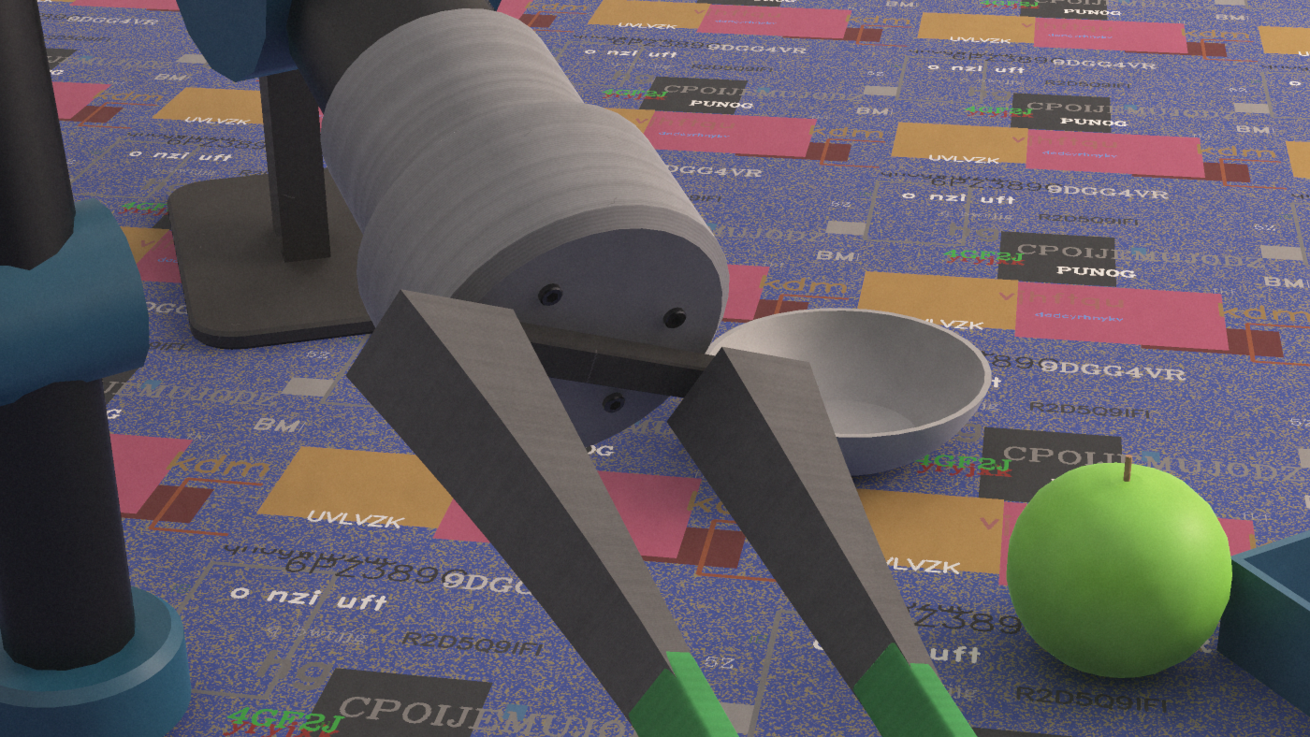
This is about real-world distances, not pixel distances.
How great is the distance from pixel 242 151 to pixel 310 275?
227mm

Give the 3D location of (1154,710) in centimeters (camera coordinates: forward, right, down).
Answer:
(80.6, 18.5, 12.7)

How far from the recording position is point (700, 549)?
0.912 metres

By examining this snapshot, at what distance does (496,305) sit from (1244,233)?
2.824ft

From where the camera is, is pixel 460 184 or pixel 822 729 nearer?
pixel 460 184

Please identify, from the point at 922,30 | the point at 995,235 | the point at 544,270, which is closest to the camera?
the point at 544,270

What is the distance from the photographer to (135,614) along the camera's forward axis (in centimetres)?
80.7

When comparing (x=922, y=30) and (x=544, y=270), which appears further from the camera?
(x=922, y=30)

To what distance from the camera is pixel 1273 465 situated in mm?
972

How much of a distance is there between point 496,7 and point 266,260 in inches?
25.10

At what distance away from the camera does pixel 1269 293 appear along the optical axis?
1.139 m

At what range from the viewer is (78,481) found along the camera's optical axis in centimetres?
74.8

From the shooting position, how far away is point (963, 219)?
1234 mm

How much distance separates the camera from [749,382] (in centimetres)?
45.9

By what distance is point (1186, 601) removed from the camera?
785mm

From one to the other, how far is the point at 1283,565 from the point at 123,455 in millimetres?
510

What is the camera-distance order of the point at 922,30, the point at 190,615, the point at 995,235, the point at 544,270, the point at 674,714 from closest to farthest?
the point at 674,714
the point at 544,270
the point at 190,615
the point at 995,235
the point at 922,30

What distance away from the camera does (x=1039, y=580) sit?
799mm

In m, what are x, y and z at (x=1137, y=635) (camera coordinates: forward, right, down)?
(0.786, 0.174, 0.097)

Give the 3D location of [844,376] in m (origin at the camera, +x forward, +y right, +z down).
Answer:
(1.030, 0.090, 0.004)

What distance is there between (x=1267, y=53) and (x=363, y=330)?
71.9cm

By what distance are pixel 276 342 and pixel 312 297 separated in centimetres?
4.0
